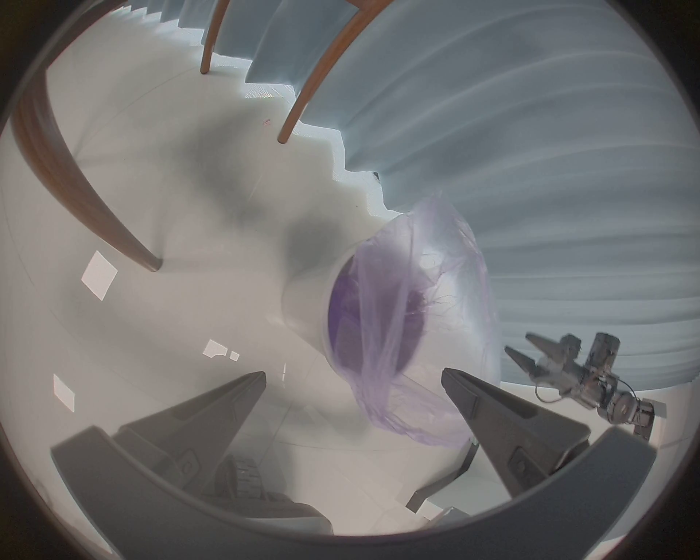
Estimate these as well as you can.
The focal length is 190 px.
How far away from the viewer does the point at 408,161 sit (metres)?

Roughly 0.485 metres.

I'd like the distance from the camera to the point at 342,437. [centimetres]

The point at 342,437 sits about 49.1 centimetres away.

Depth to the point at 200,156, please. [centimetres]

Approximately 30.3 centimetres.

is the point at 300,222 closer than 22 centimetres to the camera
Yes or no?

no

